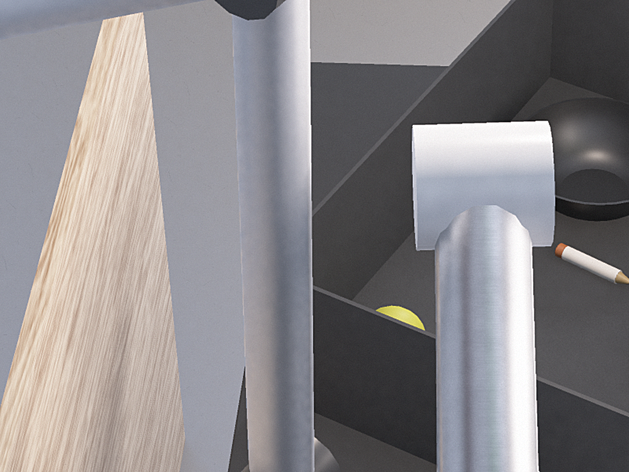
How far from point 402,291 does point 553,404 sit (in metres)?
0.37

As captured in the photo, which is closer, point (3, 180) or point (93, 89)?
point (93, 89)

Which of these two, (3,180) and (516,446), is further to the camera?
(3,180)

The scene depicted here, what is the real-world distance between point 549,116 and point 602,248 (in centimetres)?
17.7

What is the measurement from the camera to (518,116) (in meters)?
2.71

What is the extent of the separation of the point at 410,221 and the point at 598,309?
0.753 ft

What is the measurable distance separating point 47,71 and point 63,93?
0.221ft

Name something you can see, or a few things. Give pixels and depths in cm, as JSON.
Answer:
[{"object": "bowl", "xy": [590, 156], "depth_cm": 263.4}]

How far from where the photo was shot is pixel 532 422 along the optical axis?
1.80 m

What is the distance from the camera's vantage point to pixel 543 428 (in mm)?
2189

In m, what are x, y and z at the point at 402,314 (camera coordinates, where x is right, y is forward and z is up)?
(0.088, 2.367, -0.078)

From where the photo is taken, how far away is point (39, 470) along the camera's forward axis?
2287 millimetres

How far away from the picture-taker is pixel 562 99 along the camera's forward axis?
2727 mm

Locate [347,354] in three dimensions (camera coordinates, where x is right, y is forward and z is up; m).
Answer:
(0.032, 2.284, -0.114)

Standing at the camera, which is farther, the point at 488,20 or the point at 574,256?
the point at 488,20

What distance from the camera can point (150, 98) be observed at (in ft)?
9.41

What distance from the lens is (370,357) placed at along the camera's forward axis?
226.7cm

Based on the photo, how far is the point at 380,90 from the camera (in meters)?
2.75
